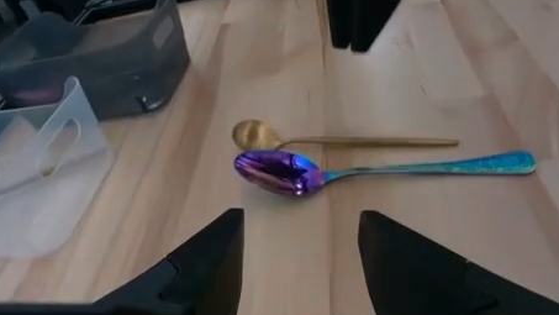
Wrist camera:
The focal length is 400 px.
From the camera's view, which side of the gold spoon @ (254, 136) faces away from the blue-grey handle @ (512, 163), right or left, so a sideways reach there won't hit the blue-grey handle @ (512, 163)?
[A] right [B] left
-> B
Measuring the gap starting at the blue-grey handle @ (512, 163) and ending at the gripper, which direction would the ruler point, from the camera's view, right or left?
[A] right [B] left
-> B
